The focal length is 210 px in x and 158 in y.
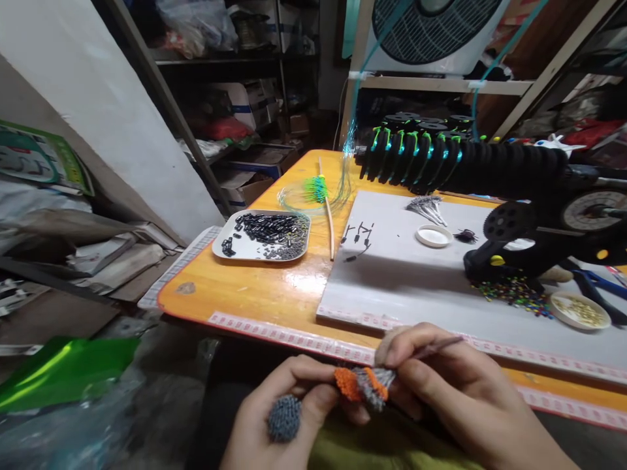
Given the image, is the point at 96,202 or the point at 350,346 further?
the point at 96,202

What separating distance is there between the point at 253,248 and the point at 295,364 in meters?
0.21

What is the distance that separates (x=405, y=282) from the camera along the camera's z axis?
0.26m

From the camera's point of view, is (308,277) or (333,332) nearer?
(333,332)

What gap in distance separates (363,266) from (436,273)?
0.321 feet

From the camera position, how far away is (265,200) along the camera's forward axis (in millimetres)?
419

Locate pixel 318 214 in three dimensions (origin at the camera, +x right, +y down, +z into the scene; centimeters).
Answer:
(1.0, -5.2, 39.4)

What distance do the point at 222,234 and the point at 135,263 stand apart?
2.378 feet

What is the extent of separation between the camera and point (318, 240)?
0.34 meters

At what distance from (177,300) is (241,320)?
0.09 metres

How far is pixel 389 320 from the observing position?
0.735 feet

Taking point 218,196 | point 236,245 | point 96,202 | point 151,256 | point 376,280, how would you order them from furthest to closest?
point 218,196 → point 151,256 → point 96,202 → point 236,245 → point 376,280

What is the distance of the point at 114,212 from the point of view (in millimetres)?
746

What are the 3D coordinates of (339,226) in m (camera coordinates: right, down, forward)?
(0.046, -0.021, 0.366)

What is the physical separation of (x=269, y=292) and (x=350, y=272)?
0.356 ft

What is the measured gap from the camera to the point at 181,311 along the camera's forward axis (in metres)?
0.25

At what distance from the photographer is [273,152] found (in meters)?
1.37

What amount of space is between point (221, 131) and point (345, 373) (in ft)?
4.14

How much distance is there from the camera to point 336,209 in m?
0.41

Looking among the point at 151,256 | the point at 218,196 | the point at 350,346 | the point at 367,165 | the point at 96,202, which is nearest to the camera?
the point at 367,165

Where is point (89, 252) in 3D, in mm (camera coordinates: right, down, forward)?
(-691, 72, 667)

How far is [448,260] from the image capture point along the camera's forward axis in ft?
0.96

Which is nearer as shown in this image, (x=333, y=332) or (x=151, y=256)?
(x=333, y=332)
